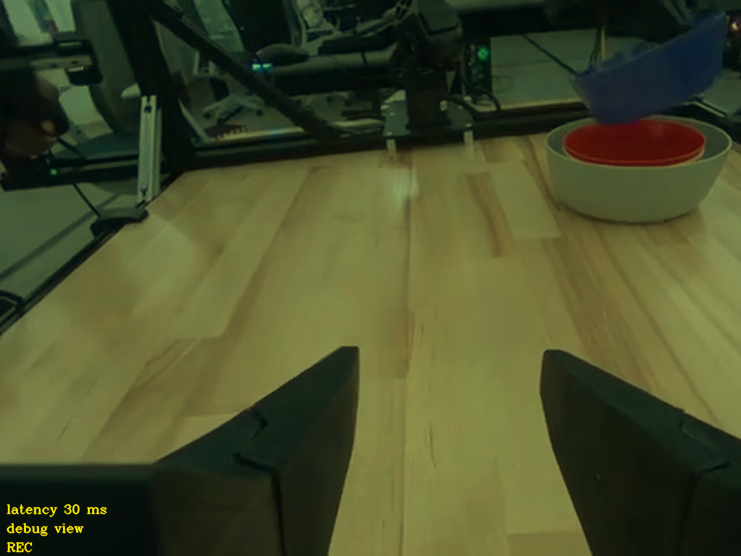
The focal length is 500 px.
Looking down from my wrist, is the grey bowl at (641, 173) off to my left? Nope
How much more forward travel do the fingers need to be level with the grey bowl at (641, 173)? Roughly 32 centimetres
